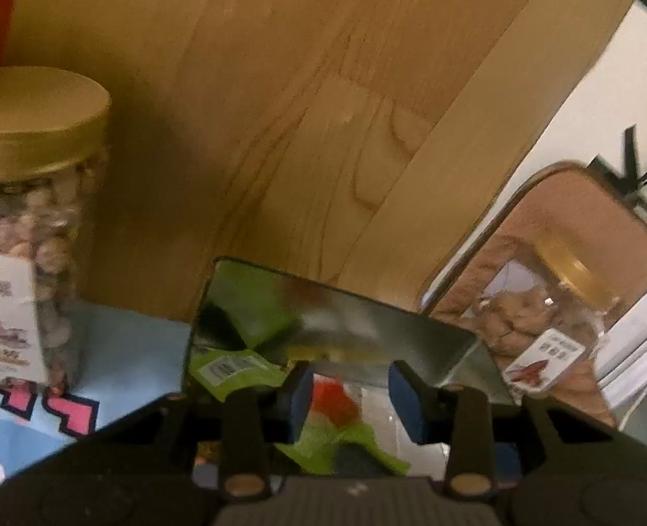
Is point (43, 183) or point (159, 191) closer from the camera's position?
point (43, 183)

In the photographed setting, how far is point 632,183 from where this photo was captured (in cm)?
29.9

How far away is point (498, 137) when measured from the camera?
26.3 cm

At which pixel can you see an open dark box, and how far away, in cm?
[399, 339], 25.9 cm

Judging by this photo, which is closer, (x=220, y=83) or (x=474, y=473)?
(x=474, y=473)

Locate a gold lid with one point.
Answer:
(21,119)

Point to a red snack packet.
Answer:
(332,398)

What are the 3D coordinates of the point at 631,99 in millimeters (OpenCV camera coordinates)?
(273, -155, 240)

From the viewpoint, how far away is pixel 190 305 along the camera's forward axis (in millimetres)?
279

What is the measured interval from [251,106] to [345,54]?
68mm

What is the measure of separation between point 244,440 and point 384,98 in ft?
0.75

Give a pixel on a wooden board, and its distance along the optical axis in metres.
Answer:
(296,107), 0.236 metres

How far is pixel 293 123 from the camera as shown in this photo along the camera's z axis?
0.24m

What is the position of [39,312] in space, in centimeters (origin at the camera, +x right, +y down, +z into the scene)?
(-12.6, 2.0, 13.4)

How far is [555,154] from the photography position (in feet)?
0.91

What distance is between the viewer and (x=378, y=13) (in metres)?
0.20

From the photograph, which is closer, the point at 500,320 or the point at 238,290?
the point at 238,290

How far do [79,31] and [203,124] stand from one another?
0.11 m

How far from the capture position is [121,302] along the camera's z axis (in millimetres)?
251

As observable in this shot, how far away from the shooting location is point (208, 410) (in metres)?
0.09

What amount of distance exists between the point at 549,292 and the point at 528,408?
8.37 inches
